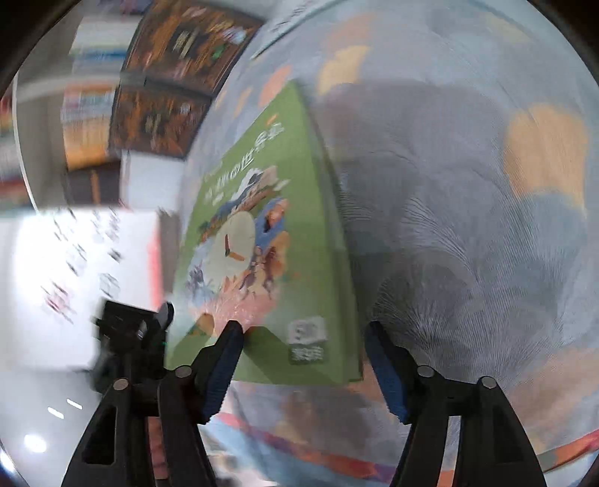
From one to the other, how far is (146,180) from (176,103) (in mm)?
311

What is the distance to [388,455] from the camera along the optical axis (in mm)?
94

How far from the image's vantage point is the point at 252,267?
14.1 cm

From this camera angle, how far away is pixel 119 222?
1.558m

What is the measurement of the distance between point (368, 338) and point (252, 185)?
13.4cm

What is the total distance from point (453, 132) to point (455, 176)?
0.076 feet

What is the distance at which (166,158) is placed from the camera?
1.690 ft

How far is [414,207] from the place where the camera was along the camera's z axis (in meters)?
0.102

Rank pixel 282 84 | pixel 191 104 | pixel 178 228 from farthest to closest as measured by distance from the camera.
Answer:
pixel 178 228
pixel 191 104
pixel 282 84

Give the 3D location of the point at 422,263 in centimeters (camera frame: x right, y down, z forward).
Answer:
(5.8, 0.9, 9.9)

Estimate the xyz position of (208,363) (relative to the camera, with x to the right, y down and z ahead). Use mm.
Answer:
(-36, 47, 78)

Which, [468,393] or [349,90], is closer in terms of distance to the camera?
[468,393]

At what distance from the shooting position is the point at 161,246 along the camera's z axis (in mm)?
454

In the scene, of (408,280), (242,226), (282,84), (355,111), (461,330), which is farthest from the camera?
(282,84)

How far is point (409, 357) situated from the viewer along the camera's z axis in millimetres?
78

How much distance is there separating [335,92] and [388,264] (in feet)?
0.415

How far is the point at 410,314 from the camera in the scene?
0.332 ft

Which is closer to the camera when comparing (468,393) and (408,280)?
(468,393)

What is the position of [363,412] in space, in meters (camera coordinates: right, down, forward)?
(0.041, 0.107, 0.114)

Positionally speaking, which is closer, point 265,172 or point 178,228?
point 265,172

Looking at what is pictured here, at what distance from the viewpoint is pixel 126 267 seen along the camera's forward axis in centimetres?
146.9

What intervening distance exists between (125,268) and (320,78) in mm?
1944

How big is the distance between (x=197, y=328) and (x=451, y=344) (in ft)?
0.547
